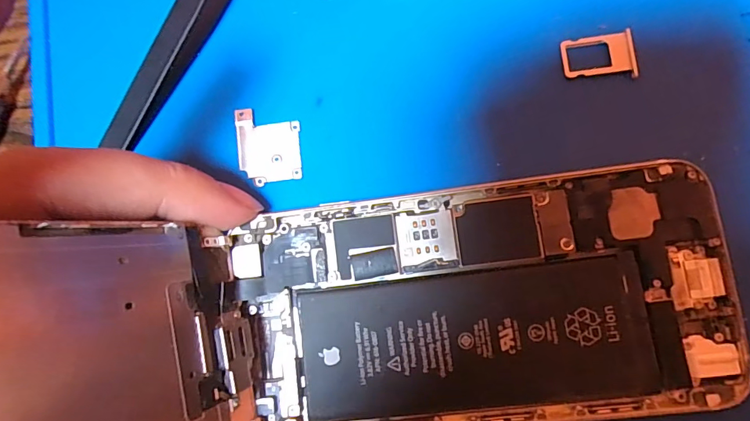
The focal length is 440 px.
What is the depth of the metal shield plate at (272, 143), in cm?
13.5
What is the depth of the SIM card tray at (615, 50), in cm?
12.8
